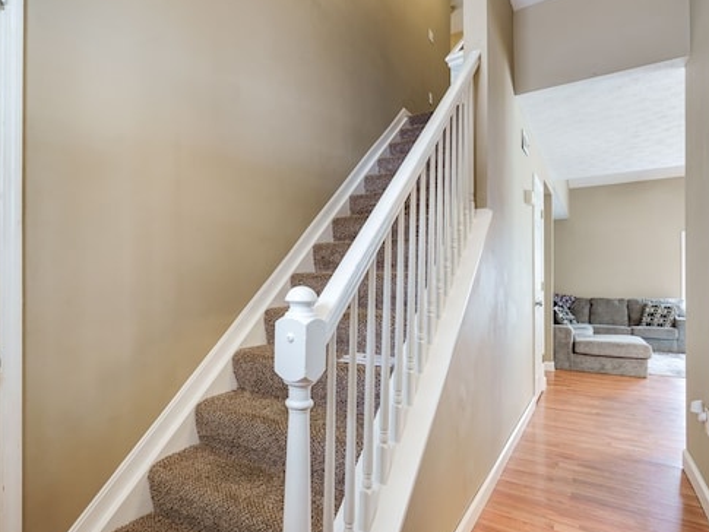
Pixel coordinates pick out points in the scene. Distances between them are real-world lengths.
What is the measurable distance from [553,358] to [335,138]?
13.7 feet

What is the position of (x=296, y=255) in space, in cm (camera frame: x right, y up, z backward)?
(-34, 6, -234)

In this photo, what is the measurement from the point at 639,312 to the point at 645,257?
98 cm

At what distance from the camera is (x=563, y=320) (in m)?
6.12

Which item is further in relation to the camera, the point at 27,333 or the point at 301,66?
the point at 301,66

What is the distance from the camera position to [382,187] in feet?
9.46

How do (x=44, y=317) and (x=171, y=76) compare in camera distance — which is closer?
(x=44, y=317)

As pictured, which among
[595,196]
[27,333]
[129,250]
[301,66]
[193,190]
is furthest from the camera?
[595,196]

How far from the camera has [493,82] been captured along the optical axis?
2289 millimetres

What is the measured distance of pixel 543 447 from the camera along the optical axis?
2.83 m

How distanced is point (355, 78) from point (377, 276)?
164cm

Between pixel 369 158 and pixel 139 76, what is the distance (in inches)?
70.4

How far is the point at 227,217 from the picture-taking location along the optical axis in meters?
1.93

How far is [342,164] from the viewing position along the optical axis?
9.30 ft

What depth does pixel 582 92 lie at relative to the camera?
2899 mm

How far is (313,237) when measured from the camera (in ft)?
8.09

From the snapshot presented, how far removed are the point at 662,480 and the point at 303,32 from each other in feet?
10.5

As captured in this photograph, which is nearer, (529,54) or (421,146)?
(421,146)

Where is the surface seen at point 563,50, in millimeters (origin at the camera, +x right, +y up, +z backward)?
(1251, 1309, -2768)

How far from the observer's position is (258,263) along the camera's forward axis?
2118 millimetres

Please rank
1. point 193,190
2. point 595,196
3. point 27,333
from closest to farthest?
point 27,333, point 193,190, point 595,196

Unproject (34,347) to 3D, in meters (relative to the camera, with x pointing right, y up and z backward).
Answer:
(-1.00, -0.25, -1.21)

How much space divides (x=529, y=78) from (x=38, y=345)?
302cm
